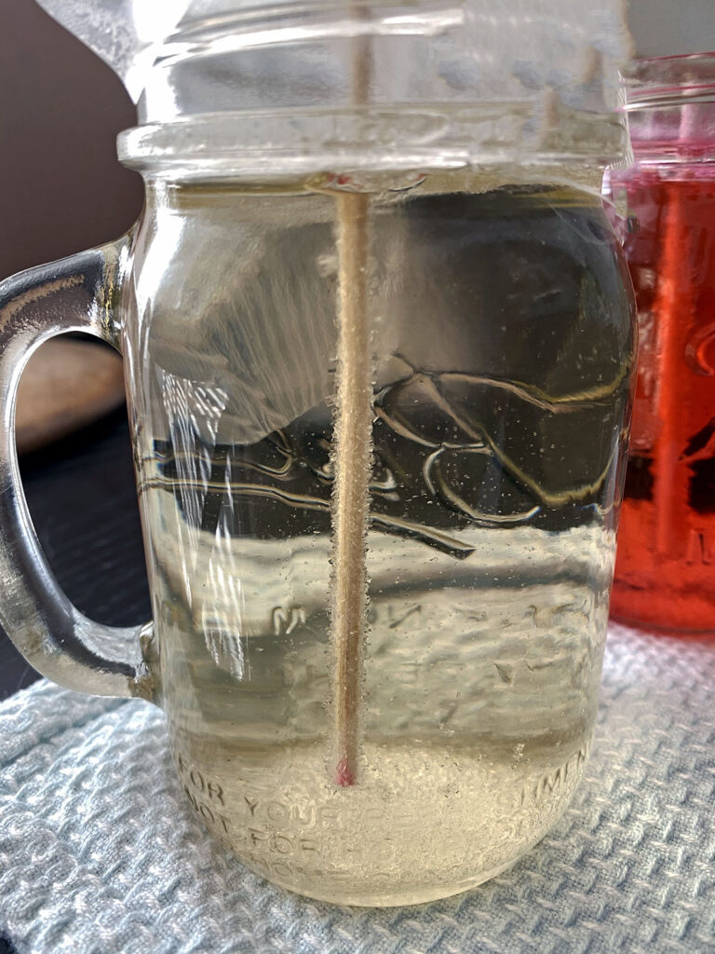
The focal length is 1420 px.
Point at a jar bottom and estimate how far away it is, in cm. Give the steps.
Location: (385, 816)
Edge pixels: (205, 822), (565, 807)
Size in pixels = √((565 - 205)² + (822 - 807)²) = 360 px
Real size ≈ 6.1 cm
Distance = focal length · real size / size in pixels = 1420 · 6.1 / 360 = 24.1 cm
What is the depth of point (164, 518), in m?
0.246
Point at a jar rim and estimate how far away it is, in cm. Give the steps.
Location: (369, 140)
Edge pixels: (117, 147), (625, 131)
Size in pixels = √((625 - 117)² + (147 - 131)²) = 508 px
Real size ≈ 7.6 cm
Distance = focal length · real size / size in pixels = 1420 · 7.6 / 508 = 21.2 cm
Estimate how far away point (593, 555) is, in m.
0.250
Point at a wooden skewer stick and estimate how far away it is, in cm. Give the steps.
Location: (354, 456)
Edge pixels: (348, 783), (359, 9)
Size in pixels = √((359 - 348)² + (783 - 9)²) = 774 px
Real size ≈ 12.3 cm
Distance = focal length · real size / size in pixels = 1420 · 12.3 / 774 = 22.6 cm
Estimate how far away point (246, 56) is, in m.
0.216
